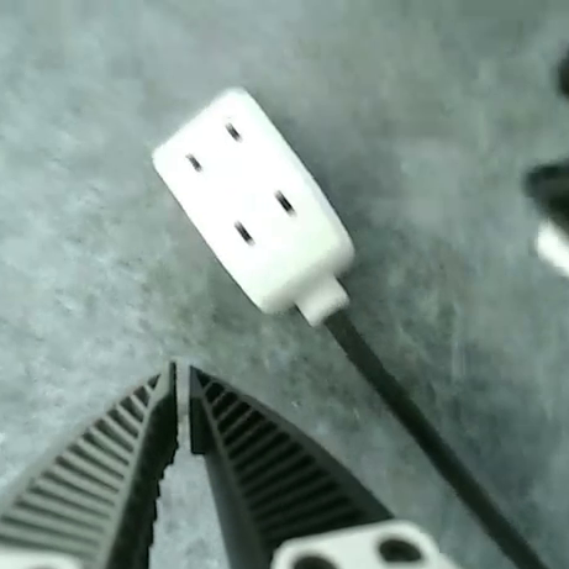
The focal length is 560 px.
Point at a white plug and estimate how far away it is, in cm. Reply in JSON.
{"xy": [254, 203], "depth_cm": 13.5}
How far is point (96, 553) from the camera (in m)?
0.08
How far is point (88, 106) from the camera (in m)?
0.17
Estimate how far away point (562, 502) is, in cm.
13.4
